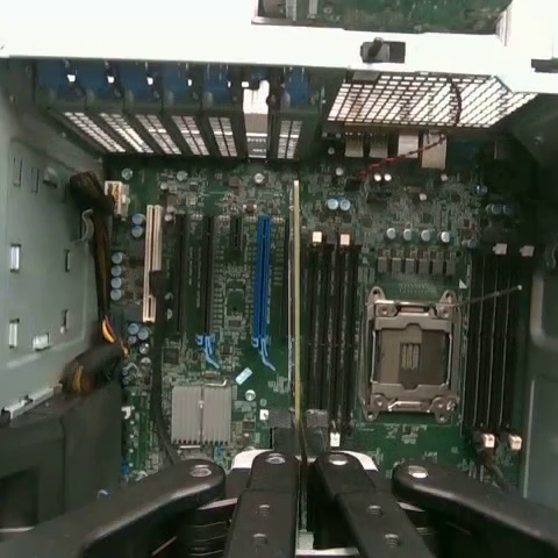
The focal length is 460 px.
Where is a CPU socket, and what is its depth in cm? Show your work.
Location: (410, 359)
Opposite edges: (408, 412), (412, 303)
Size in pixels = √((412 - 408)² + (412 - 303)²) = 109 px
True size ≈ 8.3 cm
Distance = focal length · true size / size in pixels = 460 · 8.3 / 109 = 35.0 cm
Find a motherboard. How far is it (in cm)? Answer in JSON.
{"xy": [410, 308], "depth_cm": 34.8}
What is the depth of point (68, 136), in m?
0.28
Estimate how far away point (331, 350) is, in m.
0.35
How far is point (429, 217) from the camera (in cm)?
34.9
